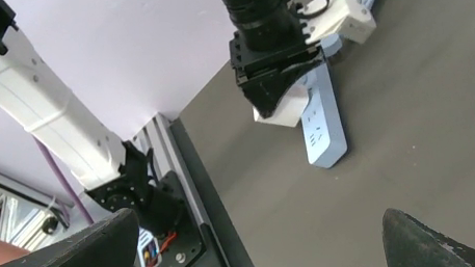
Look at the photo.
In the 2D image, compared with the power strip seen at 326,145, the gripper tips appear lower.
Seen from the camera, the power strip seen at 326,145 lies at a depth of 46.0 cm.
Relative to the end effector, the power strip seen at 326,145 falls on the right.
